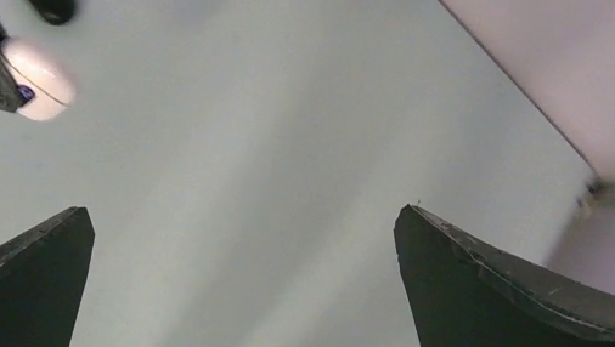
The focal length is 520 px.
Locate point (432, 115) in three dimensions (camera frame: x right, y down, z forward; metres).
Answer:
(0.150, -0.072, 0.661)

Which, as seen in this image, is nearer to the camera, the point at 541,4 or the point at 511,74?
the point at 541,4

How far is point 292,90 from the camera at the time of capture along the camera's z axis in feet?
1.91

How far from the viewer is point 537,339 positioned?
0.08 m

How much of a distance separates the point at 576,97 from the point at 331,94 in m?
0.33

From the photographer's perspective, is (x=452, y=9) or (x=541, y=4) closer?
(x=541, y=4)

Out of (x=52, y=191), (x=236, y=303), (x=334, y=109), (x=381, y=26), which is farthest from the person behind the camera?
(x=381, y=26)

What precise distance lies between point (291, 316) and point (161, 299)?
0.14 m

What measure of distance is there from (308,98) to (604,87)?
0.36 m

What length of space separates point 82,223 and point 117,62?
0.41 m

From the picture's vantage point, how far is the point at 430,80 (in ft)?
2.18

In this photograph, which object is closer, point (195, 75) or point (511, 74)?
point (195, 75)

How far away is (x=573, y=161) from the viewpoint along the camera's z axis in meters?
0.75

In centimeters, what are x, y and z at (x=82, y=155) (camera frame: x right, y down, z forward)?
(-21.6, -1.7, 47.8)

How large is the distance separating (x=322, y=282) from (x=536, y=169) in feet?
1.13

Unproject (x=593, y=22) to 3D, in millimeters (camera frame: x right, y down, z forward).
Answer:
(310, -167, 604)

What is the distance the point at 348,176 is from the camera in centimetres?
60.2

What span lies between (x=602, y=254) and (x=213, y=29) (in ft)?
1.85

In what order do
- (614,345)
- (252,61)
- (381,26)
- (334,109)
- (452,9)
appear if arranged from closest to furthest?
(614,345)
(252,61)
(334,109)
(381,26)
(452,9)

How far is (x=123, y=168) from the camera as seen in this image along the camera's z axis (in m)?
0.49

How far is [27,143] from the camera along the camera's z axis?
458 millimetres

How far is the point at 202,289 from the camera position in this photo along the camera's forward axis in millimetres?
517

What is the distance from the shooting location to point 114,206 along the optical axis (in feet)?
1.60
